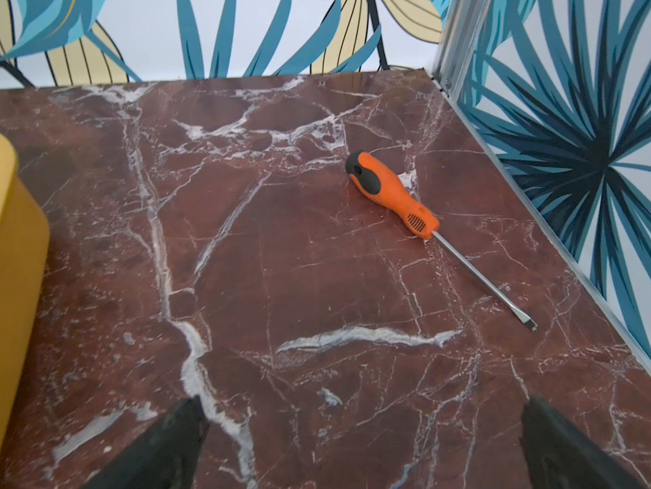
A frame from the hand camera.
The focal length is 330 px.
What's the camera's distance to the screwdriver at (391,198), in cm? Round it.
about 28 centimeters

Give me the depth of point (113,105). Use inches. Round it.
about 14 inches

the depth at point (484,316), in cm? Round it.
about 24 centimeters

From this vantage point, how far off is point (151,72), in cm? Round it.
about 42 centimeters

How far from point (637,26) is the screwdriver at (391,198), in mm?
about 239 millimeters

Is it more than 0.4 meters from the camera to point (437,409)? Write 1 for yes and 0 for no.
0

